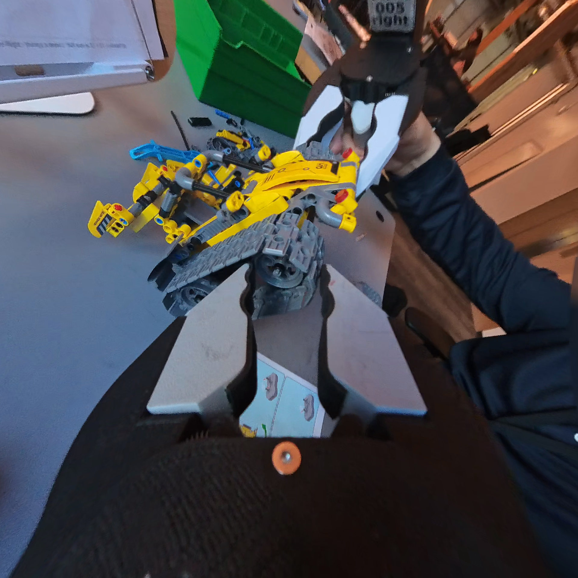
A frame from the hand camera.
Can you tell how far the surface at <192, 83> is from the camera?
(1) 19 centimetres (2) 38 centimetres
(2) 38 centimetres
please estimate depth for the surface at <527, 189>
(1) 484 centimetres (2) 259 centimetres (3) 1684 centimetres (4) 903 centimetres
(1) 484 centimetres
is the surface at <278, 364> behind the surface at <69, 69> depth-wise
(1) No (2) Yes
(2) Yes
Looking at this photo, what's the depth of the surface at <113, 307>?
(1) 33 centimetres (2) 20 centimetres
(2) 20 centimetres
Distance of the surface at <212, 25> from the lens?
(1) 31 centimetres (2) 52 centimetres
(1) 31 centimetres
8 centimetres: is the surface at <11, 475> farther than that from the camera?
(1) No (2) Yes
(2) Yes
